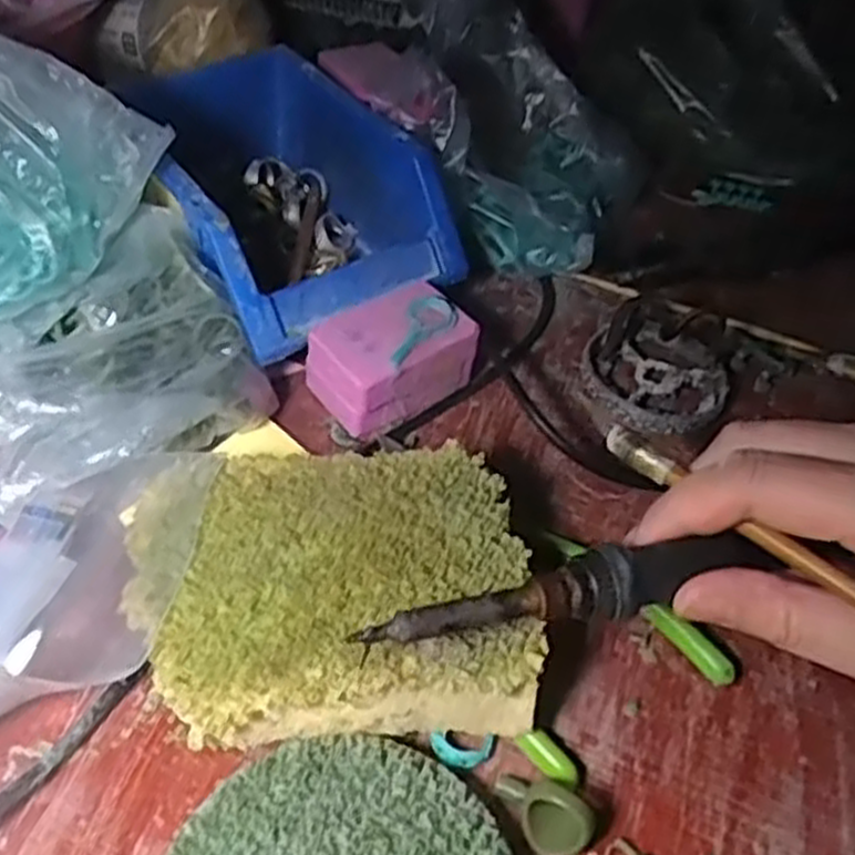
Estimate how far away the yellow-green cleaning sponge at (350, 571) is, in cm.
30.5
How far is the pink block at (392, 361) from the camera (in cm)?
40.4
